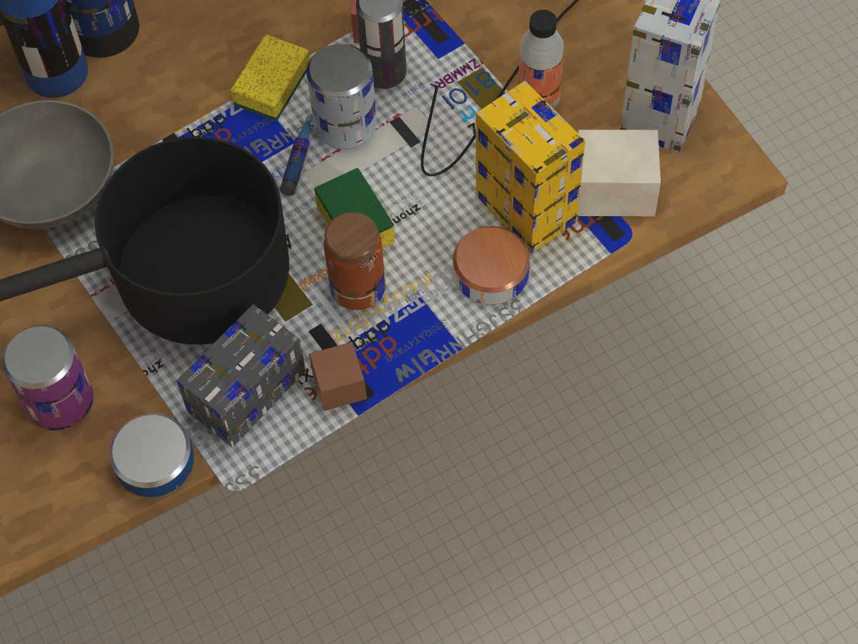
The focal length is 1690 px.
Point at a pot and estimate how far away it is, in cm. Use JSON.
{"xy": [184, 240], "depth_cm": 191.5}
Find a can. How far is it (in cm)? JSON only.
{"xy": [48, 377], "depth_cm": 171.8}
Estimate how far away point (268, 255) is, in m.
1.781
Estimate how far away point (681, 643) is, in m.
2.302
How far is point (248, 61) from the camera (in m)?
2.000
